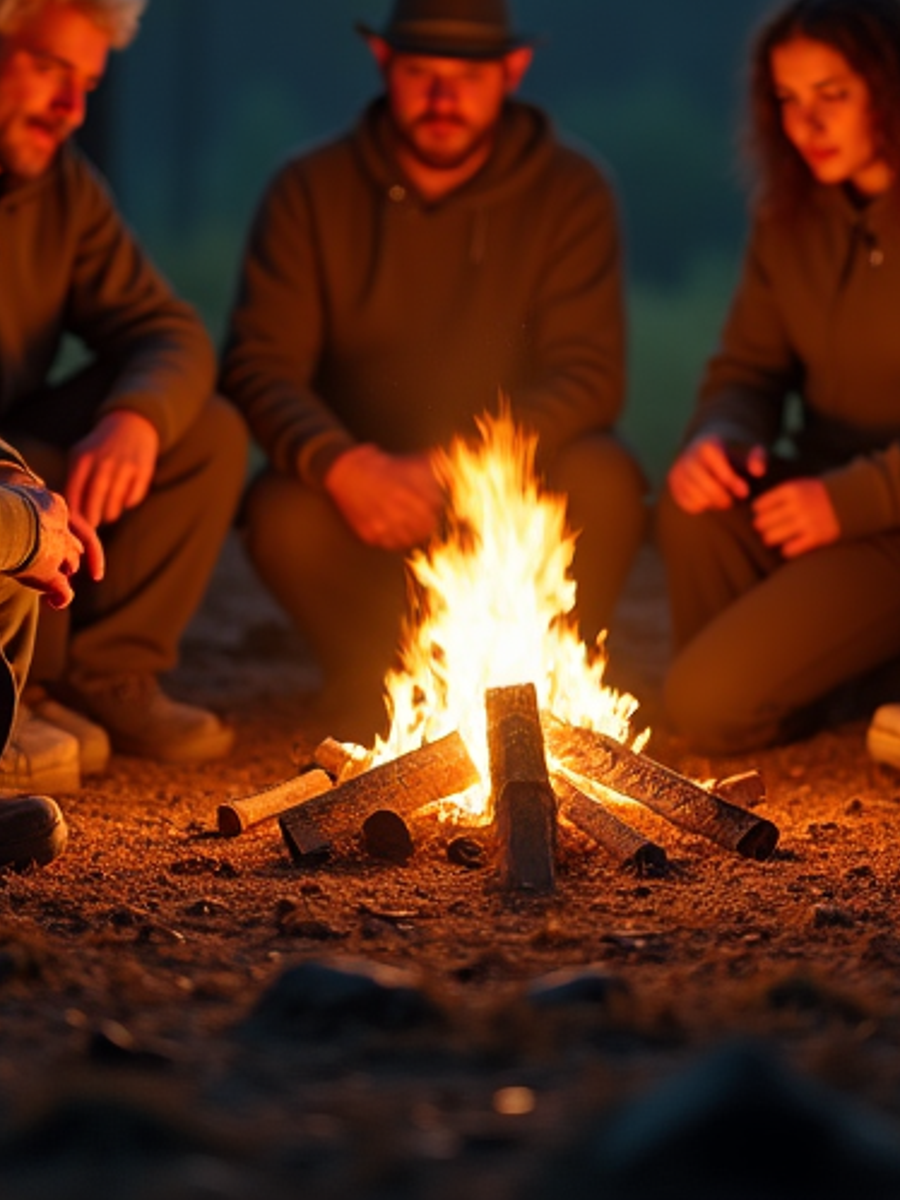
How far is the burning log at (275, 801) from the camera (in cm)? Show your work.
Endpoints: (218, 825), (331, 776)
Real size ~ 25.4 cm
Size in the image = sqrt((331 - 218)**2 + (825 - 776)**2) = 123 px
Focal length ~ 2320 px
Depth = focal length * real size / size in the image = 2320 * 25.4 / 123 = 479.1 cm
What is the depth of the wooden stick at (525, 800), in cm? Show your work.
Endpoints: (518, 683), (525, 893)
Real size ~ 40.0 cm
Size in the image = sqrt((525 - 518)**2 + (893 - 683)**2) = 210 px
Depth = focal length * real size / size in the image = 2320 * 40.0 / 210 = 441.9 cm
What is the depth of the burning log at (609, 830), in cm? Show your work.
Endpoints: (551, 781), (668, 869)
Real size ~ 28.5 cm
Size in the image = sqrt((668 - 551)**2 + (869 - 781)**2) = 146 px
Depth = focal length * real size / size in the image = 2320 * 28.5 / 146 = 452.9 cm
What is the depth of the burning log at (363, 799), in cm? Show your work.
Endpoints: (285, 842), (468, 752)
Real size ~ 41.0 cm
Size in the image = sqrt((468 - 285)**2 + (842 - 752)**2) = 204 px
Depth = focal length * real size / size in the image = 2320 * 41.0 / 204 = 466.3 cm
